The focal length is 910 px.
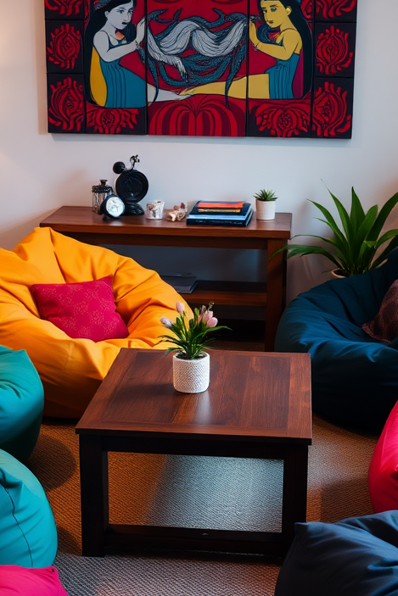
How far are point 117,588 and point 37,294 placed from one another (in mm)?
1798

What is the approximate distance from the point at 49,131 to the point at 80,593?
9.82 feet

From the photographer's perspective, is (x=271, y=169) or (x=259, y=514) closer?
(x=259, y=514)

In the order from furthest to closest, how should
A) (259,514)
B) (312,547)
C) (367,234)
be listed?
(367,234) → (259,514) → (312,547)

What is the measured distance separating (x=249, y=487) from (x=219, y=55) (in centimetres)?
248

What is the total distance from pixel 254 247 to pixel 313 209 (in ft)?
1.84

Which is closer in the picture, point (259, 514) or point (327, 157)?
point (259, 514)

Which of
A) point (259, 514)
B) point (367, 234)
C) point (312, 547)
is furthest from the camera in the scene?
point (367, 234)

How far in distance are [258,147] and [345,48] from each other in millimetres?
696

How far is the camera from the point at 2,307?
159 inches

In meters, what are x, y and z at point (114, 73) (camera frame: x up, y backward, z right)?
(1.23, -4.94, -0.46)

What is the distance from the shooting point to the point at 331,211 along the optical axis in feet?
16.5

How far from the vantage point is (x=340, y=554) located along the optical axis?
2.14 m

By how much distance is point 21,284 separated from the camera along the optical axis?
4.26 metres

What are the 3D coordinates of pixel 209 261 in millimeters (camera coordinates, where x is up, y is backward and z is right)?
(208, -5142, 57)

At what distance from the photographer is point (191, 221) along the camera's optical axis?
4.74 m

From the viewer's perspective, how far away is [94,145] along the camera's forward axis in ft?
16.7

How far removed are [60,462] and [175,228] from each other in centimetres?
154

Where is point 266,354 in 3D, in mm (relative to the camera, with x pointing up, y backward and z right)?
(-222, -3575, 266)

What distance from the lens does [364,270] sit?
483 cm

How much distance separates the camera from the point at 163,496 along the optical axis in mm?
3343

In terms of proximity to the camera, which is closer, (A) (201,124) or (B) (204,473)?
(B) (204,473)

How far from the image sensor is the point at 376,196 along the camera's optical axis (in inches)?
196
